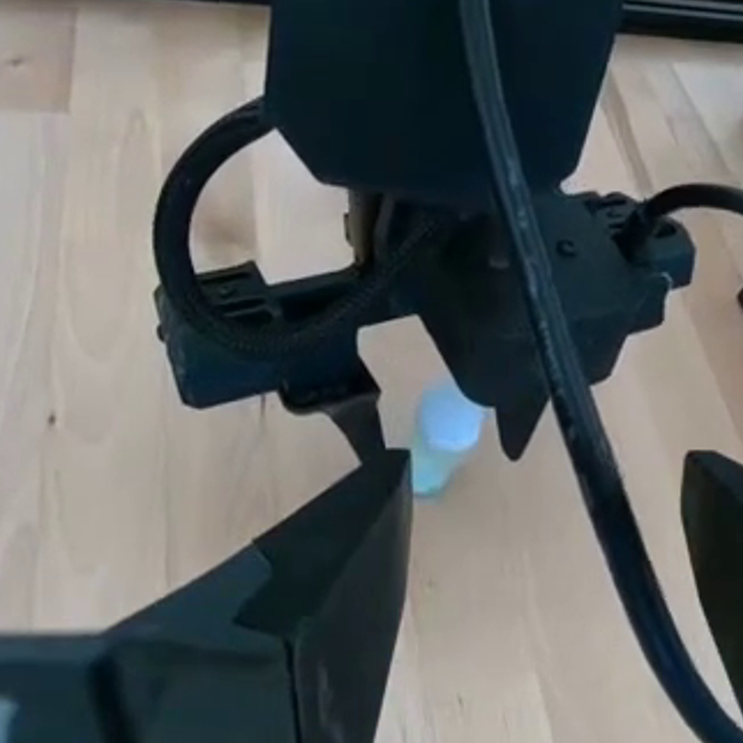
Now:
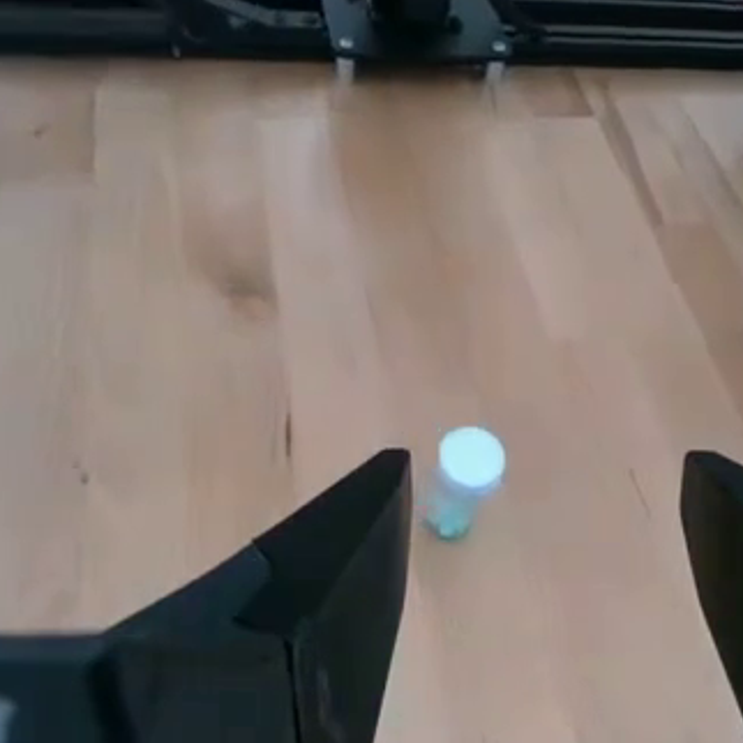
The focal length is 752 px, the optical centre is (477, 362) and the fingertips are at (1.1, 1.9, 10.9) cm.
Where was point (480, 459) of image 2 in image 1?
[459, 421]
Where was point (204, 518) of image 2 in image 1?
[176, 467]
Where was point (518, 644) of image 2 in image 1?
[492, 606]
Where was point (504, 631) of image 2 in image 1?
[478, 591]
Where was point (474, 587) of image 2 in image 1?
[449, 544]
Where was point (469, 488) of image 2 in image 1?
[448, 448]
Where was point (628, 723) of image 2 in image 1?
[600, 688]
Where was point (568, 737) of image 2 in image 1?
[539, 699]
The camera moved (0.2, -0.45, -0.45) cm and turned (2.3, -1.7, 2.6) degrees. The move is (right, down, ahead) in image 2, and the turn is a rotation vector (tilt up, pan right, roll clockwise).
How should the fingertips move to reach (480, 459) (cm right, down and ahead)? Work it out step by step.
Match in image 1: (459, 421)
Lens distortion: small
Without the rotation = (459, 421) rotated by (-2.3, 1.7, -2.6) degrees = (485, 452)
Parallax in y = 452 - 459 = -7 px, too small to triangulate
Depth by eye ≈ 29.8 cm
Right of the camera = (x - centre x) × depth / focal length = (480 - 477) × 29.8 / 752 = 0.1 cm
Down from the camera = (y - centre y) × depth / focal length = (459 - 362) × 29.8 / 752 = 3.8 cm
Offset = (right, down, depth) - fingertips = (0.1, 3.8, 29.8) - (1.1, 1.9, 10.9) = (-1.0, 1.9, 18.9) cm
If I closed now, would that point be between the fingertips? no
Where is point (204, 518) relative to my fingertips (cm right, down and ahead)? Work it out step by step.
Match in image 1: (176, 467)
Lens distortion: small
Without the rotation = (176, 467) rotated by (-2.3, 1.7, -2.6) degrees = (205, 510)
Parallax in y = 510 - 518 = -8 px, too small to triangulate
Depth by eye ≈ 32.6 cm
Right of the camera = (x - centre x) × depth / focal length = (204 - 477) × 32.6 / 752 = -11.8 cm
Down from the camera = (y - centre y) × depth / focal length = (518 - 362) × 32.6 / 752 = 6.8 cm
Offset = (right, down, depth) - fingertips = (-11.8, 6.8, 32.6) - (1.1, 1.9, 10.9) = (-12.9, 4.9, 21.7) cm
If I closed now, would that point be between the fingertips? no
